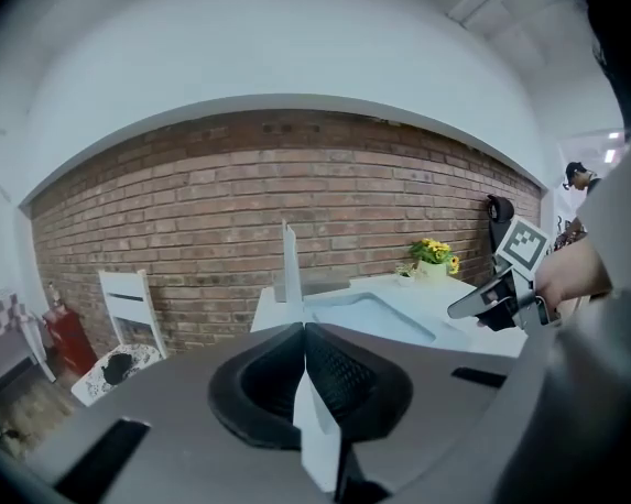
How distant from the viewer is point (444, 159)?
0.680 meters

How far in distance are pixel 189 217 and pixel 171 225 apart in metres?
0.095

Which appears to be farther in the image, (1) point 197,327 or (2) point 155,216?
(1) point 197,327

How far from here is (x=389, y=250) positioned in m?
0.709

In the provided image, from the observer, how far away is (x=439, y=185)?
70.2cm

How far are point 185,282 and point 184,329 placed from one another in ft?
0.835

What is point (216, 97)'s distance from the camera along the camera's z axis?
343 mm

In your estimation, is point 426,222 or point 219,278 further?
point 426,222

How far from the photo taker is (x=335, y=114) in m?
0.549

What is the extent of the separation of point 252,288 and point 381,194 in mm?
658

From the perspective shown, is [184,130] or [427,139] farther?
[427,139]

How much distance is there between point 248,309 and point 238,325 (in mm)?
95

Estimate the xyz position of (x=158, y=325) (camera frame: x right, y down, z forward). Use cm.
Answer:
(-76.1, 37.5, 58.3)

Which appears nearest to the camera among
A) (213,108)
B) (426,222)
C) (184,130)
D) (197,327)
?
(213,108)

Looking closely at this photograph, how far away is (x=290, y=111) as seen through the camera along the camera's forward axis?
1.693ft

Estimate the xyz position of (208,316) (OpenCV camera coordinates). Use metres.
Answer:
(-0.460, 0.288, 0.621)

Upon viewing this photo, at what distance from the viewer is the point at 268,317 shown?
17.26 inches

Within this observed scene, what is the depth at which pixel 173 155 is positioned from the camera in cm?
46.3

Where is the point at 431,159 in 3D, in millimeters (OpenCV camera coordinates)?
(580, -451, 665)

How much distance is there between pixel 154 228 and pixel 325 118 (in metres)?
0.833

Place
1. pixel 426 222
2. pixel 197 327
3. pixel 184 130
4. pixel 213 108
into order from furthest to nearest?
1. pixel 426 222
2. pixel 197 327
3. pixel 184 130
4. pixel 213 108

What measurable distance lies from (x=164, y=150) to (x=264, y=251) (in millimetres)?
604

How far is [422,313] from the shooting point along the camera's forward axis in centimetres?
43.1
